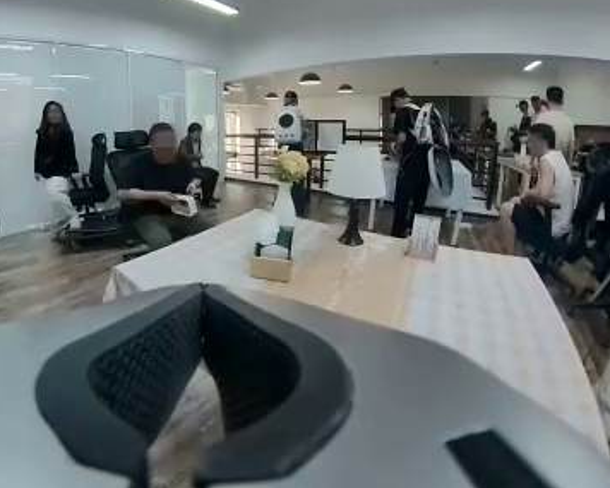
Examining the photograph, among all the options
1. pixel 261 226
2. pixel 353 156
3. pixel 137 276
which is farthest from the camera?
pixel 353 156

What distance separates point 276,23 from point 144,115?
2.669 metres

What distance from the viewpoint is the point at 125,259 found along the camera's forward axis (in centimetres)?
190.1

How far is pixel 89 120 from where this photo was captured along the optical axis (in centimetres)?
220.9

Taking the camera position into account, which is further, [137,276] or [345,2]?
[345,2]

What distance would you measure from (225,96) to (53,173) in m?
3.820

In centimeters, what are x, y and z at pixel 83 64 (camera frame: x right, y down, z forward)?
(-261.6, -210.3, 182.8)

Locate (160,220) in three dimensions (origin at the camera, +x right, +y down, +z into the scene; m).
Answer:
(-0.971, -0.124, 1.592)

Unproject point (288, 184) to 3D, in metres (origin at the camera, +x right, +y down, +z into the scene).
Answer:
(-0.060, -0.241, 1.060)

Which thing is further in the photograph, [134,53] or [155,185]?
[134,53]

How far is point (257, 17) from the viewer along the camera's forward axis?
325.4cm

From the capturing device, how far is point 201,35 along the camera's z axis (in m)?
3.210

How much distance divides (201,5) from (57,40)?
2.646m

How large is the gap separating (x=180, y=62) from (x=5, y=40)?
2.654 meters

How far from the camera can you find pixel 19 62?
116.5 centimetres

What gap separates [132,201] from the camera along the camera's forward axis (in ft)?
4.669

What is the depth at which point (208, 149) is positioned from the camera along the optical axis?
166.74 inches

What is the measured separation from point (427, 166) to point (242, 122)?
4.149 meters

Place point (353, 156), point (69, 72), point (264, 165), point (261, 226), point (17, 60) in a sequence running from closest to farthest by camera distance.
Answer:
point (261, 226)
point (353, 156)
point (17, 60)
point (69, 72)
point (264, 165)

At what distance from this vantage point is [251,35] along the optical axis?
11.281ft

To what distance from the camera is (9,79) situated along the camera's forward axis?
3.786 feet

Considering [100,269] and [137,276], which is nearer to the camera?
[137,276]

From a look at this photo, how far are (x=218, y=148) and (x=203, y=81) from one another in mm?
1314
